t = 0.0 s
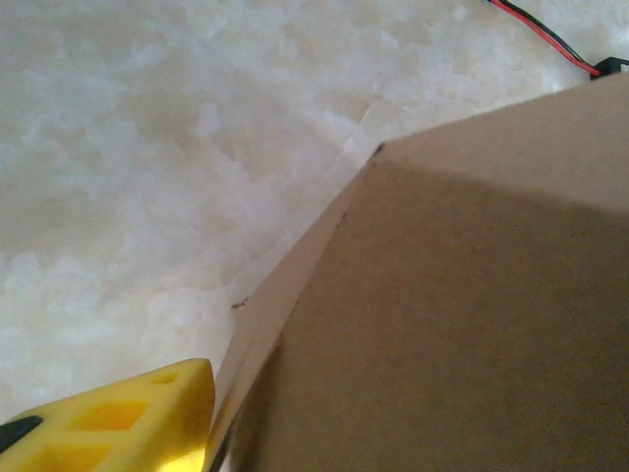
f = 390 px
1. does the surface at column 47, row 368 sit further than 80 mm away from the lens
Yes.
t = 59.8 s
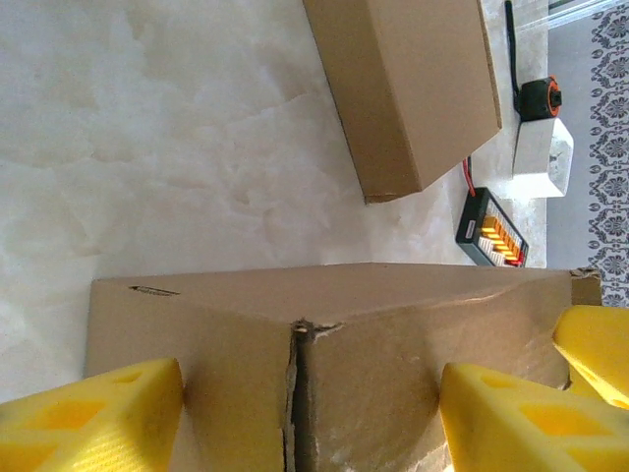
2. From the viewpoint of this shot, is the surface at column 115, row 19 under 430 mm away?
Yes.
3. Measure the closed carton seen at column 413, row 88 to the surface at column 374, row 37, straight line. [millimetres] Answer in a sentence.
distance from the closed carton seen at column 413, row 88 to the surface at column 374, row 37 is roughly 44 mm
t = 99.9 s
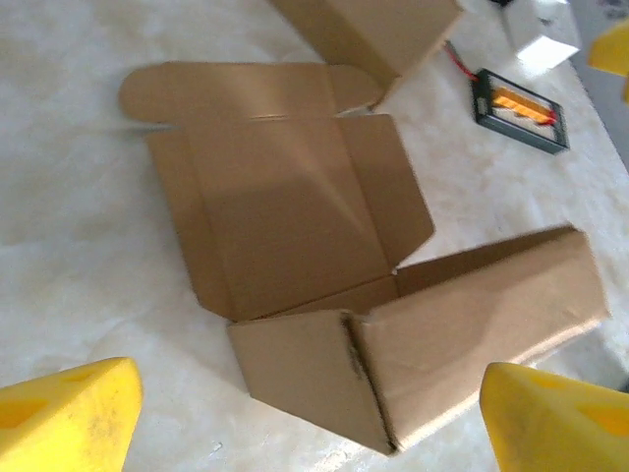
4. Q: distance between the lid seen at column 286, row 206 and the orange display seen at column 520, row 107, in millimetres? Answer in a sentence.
The lid seen at column 286, row 206 and the orange display seen at column 520, row 107 are 329 mm apart.
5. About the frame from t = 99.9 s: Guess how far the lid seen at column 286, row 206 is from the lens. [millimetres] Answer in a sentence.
From where the picture was taken, the lid seen at column 286, row 206 is about 310 mm away.
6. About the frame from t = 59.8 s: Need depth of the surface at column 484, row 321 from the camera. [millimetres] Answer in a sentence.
The depth of the surface at column 484, row 321 is 112 mm.
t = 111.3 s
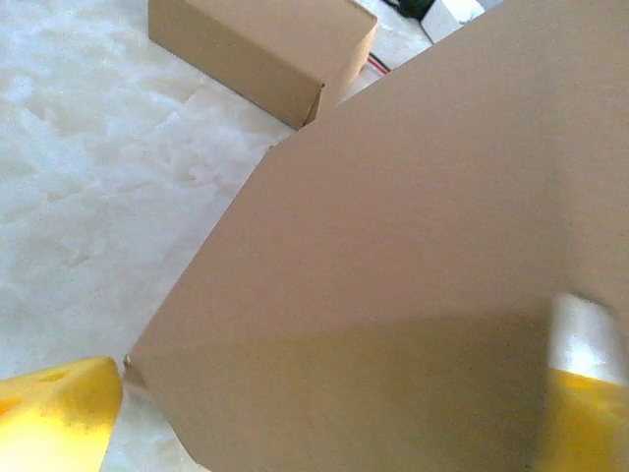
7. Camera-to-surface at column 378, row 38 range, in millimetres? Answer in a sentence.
Looking through the camera, the surface at column 378, row 38 is about 469 mm away.
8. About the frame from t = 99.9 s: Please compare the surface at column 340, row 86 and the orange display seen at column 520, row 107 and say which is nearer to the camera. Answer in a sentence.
Checking the surface at column 340, row 86 against the orange display seen at column 520, row 107, the one with less depth is the surface at column 340, row 86.
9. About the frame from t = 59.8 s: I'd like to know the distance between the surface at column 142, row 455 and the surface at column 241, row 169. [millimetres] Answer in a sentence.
The actual distance between the surface at column 142, row 455 and the surface at column 241, row 169 is close to 178 mm.
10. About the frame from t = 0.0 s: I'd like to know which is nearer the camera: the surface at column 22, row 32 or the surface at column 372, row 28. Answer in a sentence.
The surface at column 22, row 32 and the surface at column 372, row 28 differ in depth, and the closer of them is the surface at column 22, row 32.
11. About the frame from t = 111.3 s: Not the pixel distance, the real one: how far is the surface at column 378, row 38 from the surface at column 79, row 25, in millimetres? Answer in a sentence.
In the real scene, the surface at column 378, row 38 and the surface at column 79, row 25 are separated by 324 mm, point to point.
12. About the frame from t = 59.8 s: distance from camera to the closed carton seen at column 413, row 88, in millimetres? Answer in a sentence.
Measured from the camera, the closed carton seen at column 413, row 88 is 259 mm away.
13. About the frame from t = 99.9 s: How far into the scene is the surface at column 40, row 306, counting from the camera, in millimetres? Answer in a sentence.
From the look of it, the surface at column 40, row 306 is 224 mm from the camera.
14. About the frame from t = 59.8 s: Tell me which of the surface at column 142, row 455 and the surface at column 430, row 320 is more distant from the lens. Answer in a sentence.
Given the surface at column 142, row 455 and the surface at column 430, row 320, the farther one from the lens is the surface at column 430, row 320.
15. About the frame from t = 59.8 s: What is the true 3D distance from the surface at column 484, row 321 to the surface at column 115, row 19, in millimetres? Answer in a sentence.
The distance separating the surface at column 484, row 321 and the surface at column 115, row 19 is roughly 206 mm.
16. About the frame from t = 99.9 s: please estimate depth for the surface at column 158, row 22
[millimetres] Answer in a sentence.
The z-distance from the camera to the surface at column 158, row 22 is 306 mm.
